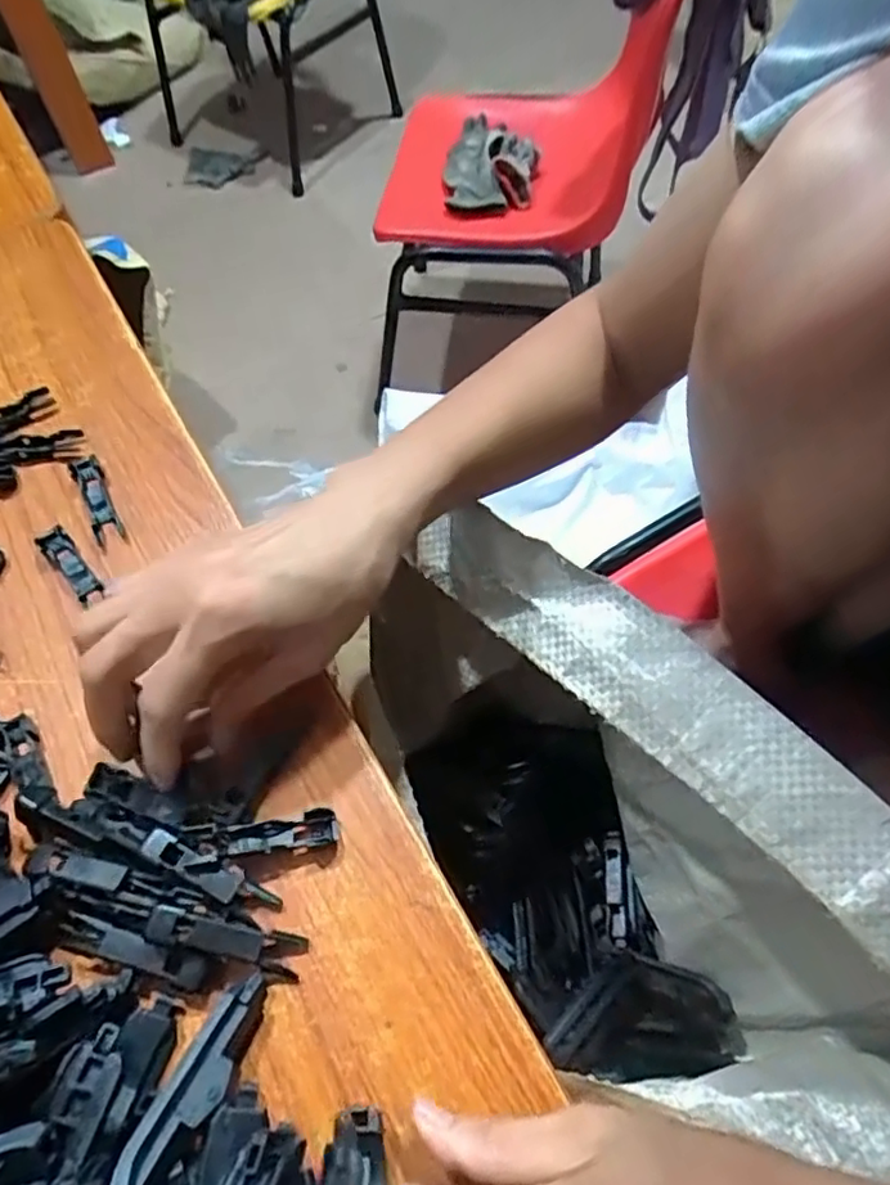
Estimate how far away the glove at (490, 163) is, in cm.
102.4
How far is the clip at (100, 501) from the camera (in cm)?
35.9
